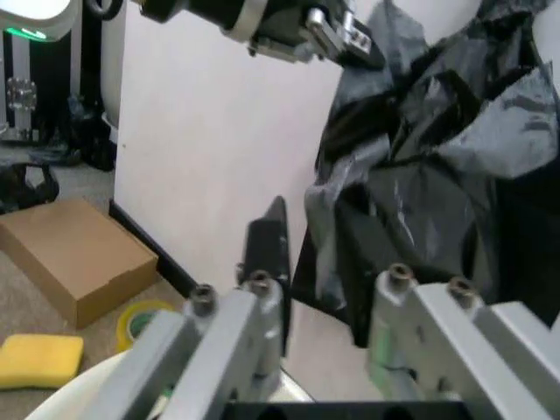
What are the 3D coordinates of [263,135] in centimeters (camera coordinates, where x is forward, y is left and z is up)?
(54.0, 2.6, 10.8)

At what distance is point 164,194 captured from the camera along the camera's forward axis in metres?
0.717

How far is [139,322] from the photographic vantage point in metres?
0.589

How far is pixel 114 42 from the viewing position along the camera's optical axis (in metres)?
1.026

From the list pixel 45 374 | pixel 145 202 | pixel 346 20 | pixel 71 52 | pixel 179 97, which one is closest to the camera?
pixel 346 20

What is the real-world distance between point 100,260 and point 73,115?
0.554 m

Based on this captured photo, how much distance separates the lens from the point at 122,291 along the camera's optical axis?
63.7cm

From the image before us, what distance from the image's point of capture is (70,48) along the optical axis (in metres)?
1.006

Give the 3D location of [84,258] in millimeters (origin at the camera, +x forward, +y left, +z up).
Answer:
(624, 426, -77)

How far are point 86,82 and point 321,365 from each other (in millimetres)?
1148

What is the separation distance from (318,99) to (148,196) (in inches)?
20.06

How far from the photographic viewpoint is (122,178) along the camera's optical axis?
2.667ft

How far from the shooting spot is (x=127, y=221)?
81.3 centimetres

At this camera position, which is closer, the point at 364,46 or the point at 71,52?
the point at 364,46

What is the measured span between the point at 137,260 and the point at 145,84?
1.069ft

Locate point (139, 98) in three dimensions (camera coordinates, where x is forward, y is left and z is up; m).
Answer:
(0.728, 0.354, 0.218)

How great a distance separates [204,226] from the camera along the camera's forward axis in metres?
0.654

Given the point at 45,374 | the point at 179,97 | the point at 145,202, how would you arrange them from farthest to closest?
the point at 145,202, the point at 179,97, the point at 45,374

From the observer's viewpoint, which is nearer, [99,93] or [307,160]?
[307,160]

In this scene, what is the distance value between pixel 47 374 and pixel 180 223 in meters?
0.326

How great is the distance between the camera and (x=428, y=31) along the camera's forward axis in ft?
1.254

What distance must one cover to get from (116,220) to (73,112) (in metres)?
0.375

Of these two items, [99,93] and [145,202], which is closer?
[145,202]
